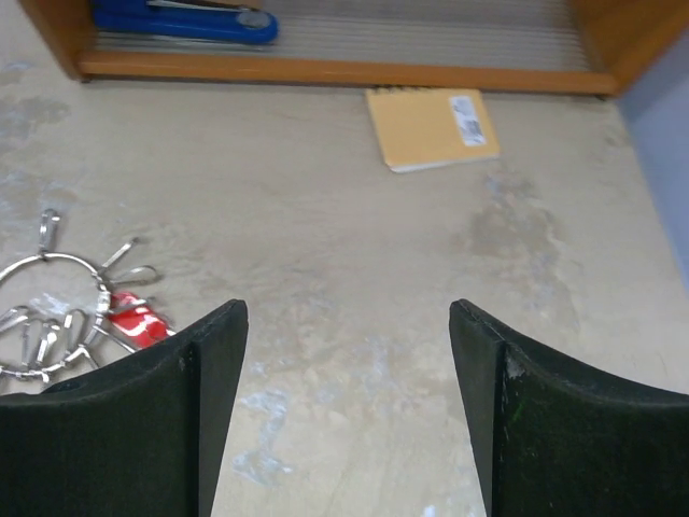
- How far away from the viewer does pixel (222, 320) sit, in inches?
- 4.8 in
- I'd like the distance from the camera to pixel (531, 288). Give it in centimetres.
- 33.2 cm
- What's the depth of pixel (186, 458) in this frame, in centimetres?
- 9.5 cm
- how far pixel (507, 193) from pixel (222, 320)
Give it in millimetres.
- 304 mm
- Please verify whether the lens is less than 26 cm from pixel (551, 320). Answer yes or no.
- No
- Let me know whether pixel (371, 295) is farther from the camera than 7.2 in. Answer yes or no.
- Yes
